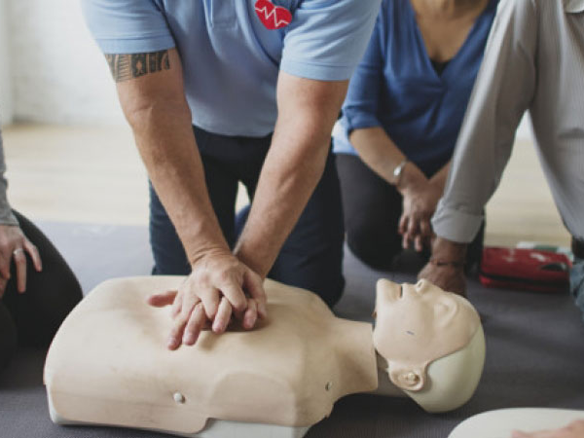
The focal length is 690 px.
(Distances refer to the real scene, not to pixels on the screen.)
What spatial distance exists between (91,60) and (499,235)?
262cm

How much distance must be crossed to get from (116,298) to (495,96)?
0.97 metres

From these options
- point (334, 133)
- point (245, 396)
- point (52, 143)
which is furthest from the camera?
point (52, 143)

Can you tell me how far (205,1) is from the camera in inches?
55.1

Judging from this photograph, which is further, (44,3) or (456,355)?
(44,3)

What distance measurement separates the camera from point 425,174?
217cm

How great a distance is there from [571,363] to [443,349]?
543mm

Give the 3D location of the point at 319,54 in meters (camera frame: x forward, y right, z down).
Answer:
(1.35, 0.05, -0.32)

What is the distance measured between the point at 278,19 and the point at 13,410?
0.94 meters

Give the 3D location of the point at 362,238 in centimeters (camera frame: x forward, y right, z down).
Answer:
(214, 21, 6)

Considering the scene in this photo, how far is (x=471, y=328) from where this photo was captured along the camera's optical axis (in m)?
1.30

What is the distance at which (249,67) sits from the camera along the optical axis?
153 cm

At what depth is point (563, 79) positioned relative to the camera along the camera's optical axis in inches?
62.5

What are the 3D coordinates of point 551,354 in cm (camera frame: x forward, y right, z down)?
(169, 61, 32)

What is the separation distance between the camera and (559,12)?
155 cm

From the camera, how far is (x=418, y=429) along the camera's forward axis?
4.44 ft

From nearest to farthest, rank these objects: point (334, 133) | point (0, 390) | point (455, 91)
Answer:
point (0, 390)
point (455, 91)
point (334, 133)

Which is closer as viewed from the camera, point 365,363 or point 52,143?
point 365,363

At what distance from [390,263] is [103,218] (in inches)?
42.0

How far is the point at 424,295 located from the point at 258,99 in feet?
2.01

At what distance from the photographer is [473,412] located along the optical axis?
144 centimetres

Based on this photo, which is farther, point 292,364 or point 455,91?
point 455,91

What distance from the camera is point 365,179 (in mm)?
2216
